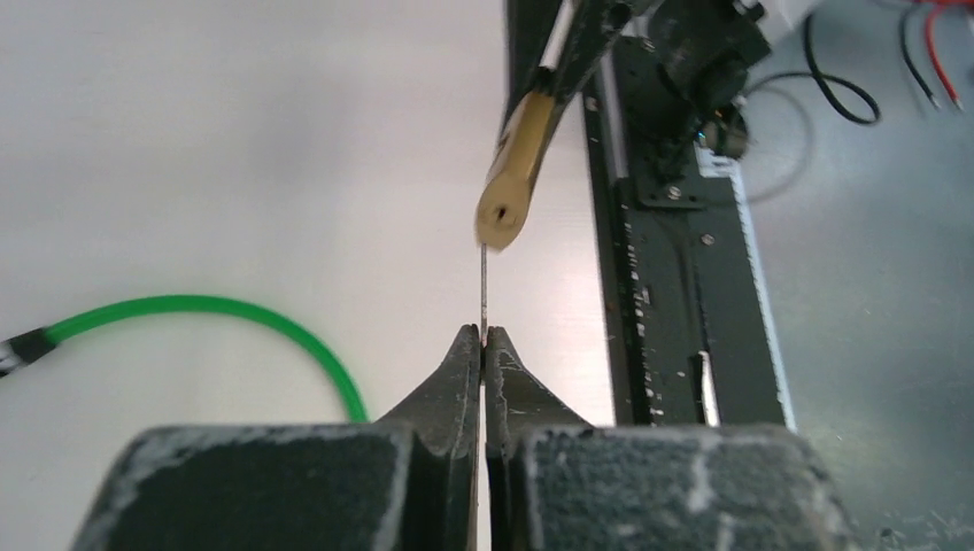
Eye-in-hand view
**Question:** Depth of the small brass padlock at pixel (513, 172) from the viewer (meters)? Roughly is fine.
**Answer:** 0.16 meters

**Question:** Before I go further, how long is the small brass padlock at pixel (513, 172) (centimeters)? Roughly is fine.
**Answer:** 6 centimeters

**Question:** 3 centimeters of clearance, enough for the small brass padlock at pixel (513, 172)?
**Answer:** yes

